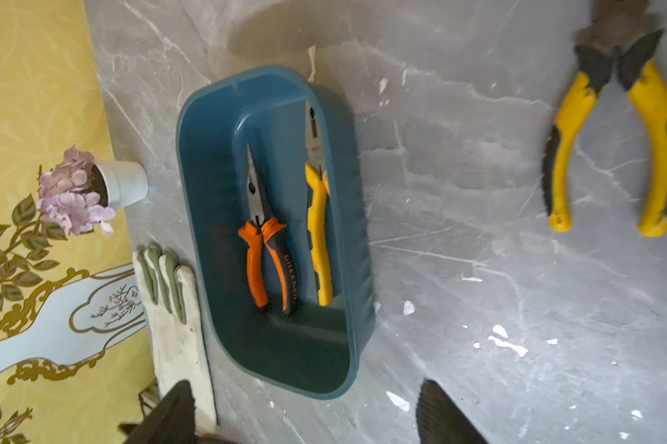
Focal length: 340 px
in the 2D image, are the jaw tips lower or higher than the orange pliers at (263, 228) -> lower
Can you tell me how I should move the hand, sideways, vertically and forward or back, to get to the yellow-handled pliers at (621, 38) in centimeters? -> 16.3 cm right, 8.3 cm up, 12.9 cm forward
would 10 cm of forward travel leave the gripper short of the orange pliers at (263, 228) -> yes
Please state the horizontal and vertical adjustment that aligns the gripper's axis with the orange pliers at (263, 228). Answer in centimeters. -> 3.6 cm left, 7.8 cm down
